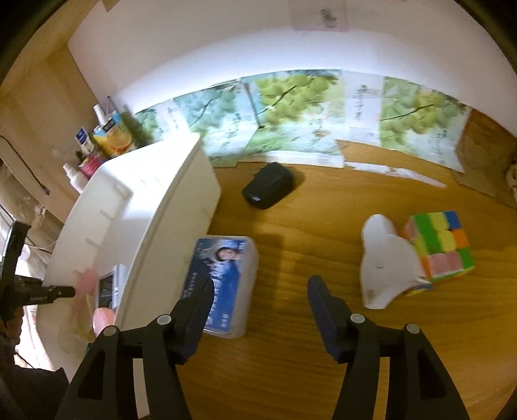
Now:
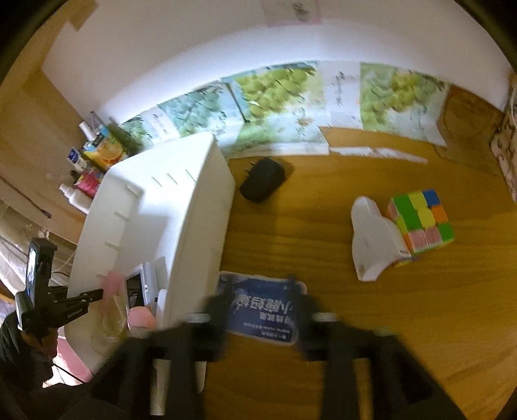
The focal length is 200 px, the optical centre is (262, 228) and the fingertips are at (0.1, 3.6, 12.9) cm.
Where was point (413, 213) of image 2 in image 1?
[434, 234]
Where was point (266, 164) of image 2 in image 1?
[275, 170]
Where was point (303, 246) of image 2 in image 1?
[305, 263]
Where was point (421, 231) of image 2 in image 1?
[441, 255]
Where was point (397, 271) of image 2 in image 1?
[408, 300]
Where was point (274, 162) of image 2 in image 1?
[283, 168]
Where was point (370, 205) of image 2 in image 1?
[385, 223]
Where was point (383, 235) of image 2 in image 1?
[399, 256]
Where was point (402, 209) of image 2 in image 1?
[422, 229]
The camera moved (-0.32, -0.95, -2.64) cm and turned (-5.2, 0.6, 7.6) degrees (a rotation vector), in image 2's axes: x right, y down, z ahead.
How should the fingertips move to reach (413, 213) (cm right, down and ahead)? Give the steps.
Match in image 1: (434, 234)
Lens distortion: large, but it has little effect on this depth
With the camera's turn undone = (434, 234) rotated by (5.2, -0.6, -7.6) degrees = (430, 193)
Shift in y = 193 - 213 = -20 px
Pixels from centre = 193 - 228 = -35 px
Depth = (focal length * move down - pixels from centre * move ahead) / shift = (200 * (-0.95) - (-35) * (-2.64)) / (-20) = (-190 - 92.4) / (-20) = -282.4 / (-20) = 14.1 cm
Right of the camera ~ 13.6 cm
Down from the camera ~ -1.4 cm
From the fingertips = (right, down, depth) - fingertips = (13.6, -1.4, 14.1) - (0.1, 3.6, 12.9) = (13.5, -5.0, 1.2) cm
Between the fingers? no
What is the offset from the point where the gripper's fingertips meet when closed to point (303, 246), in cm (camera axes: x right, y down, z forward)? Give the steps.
Match in image 1: (305, 263)
Lens distortion: small
With the camera's turn undone = (305, 263) rotated by (5.2, -0.6, -7.6) degrees = (305, 239)
Shift in y = 239 - 246 = -7 px, too small to triangulate
Estimated depth ~ 21.7 cm
Right of the camera ~ 4.6 cm
Down from the camera ~ 2.0 cm
From the fingertips = (right, down, depth) - fingertips = (4.6, 2.0, 21.7) - (0.1, 3.6, 12.9) = (4.5, -1.6, 8.8) cm
Between the fingers? no
